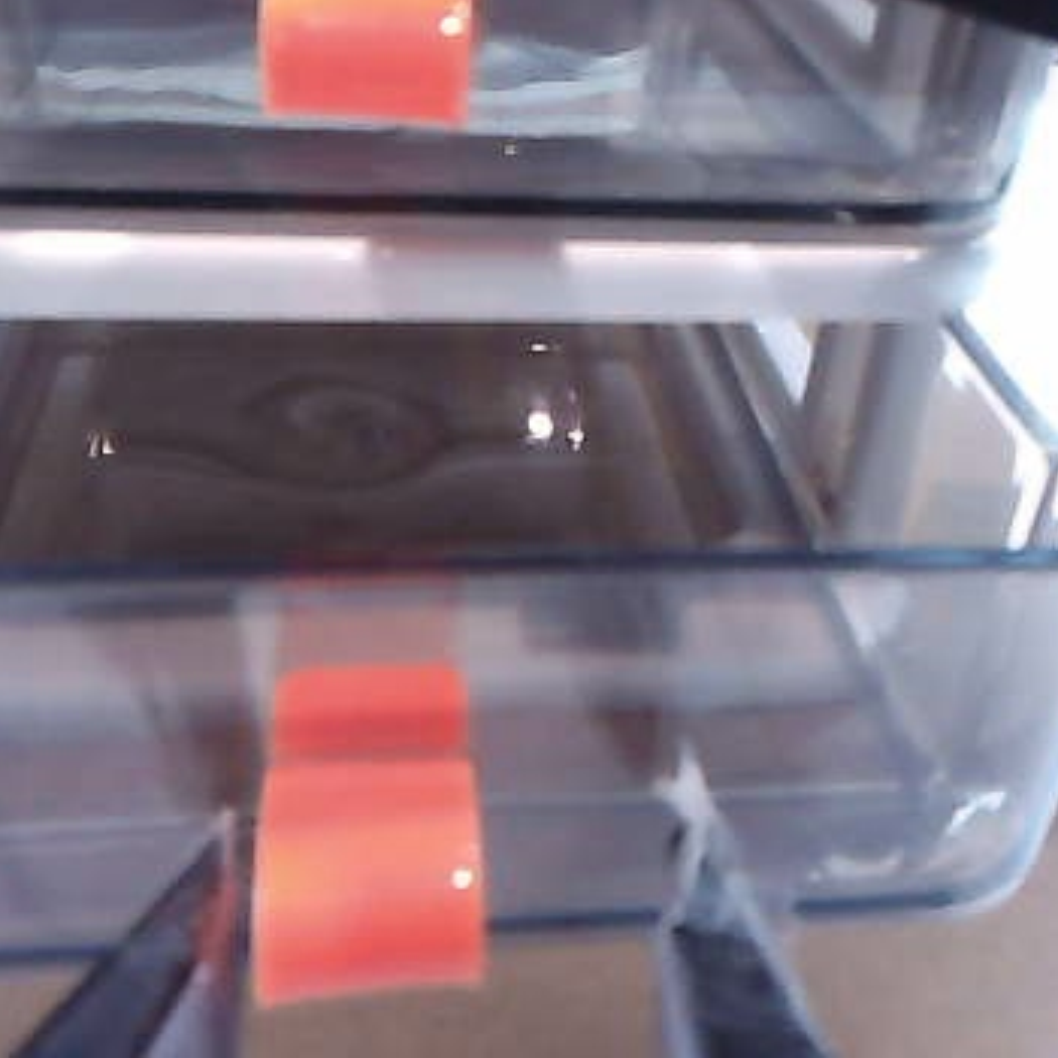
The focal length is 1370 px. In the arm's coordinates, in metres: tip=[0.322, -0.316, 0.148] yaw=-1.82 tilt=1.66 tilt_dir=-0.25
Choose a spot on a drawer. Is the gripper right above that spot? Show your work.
Drawer: at (294, 155)
Going straight down, the gripper lands at: (456, 885)
Gap right in the picture ≈ -0.018 m
Gap up in the picture ≈ 0.031 m
Picture right, in the arm's axes = (cos(yaw), sin(yaw)) = (cos(-1.82), sin(-1.82)) = (-0.247, -0.969)
Picture up, in the arm's axes = (-sin(yaw), cos(yaw)) = (0.969, -0.247)
Move = gap right × picture right + gap up × picture up = -0.018 × (-0.247, -0.969) + 0.031 × (0.969, -0.247) = (0.034, 0.010) m
Target = tip + move = (0.322, -0.316) + (0.034, 0.010) = (0.356, -0.306) m
Length of the move = √(0.034² + 0.010²) = 0.035 m
Lined up (within 0.02 m)? 0.035 ≥ 0.02, so no
